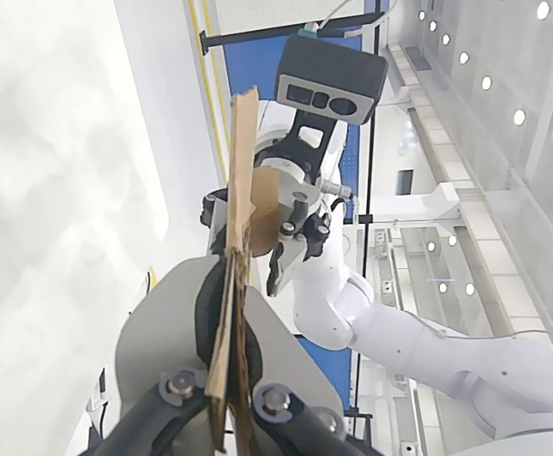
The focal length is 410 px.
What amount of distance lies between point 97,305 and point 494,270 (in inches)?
238.94

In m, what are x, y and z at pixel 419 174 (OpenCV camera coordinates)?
(2.153, -0.789, 6.606)

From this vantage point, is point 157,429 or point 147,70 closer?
point 157,429

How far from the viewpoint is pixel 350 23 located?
9.132 ft

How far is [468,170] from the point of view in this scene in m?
6.55

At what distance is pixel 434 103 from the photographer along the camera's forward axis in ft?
23.46

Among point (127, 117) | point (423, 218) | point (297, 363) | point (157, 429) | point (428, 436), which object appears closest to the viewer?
point (157, 429)

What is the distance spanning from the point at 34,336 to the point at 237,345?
35.1 cm

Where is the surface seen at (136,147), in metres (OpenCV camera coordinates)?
(-0.209, -0.121, 0.619)

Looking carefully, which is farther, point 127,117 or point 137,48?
point 137,48

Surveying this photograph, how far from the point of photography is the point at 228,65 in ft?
10.05

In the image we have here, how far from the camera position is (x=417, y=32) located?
291.57 inches

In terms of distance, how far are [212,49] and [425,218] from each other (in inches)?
176.53

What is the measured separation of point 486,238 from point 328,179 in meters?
6.28

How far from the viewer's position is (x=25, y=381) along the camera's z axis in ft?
1.13

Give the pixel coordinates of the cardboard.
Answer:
(243, 174)

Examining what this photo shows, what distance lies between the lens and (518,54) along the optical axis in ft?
18.90

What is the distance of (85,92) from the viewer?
19.07 inches
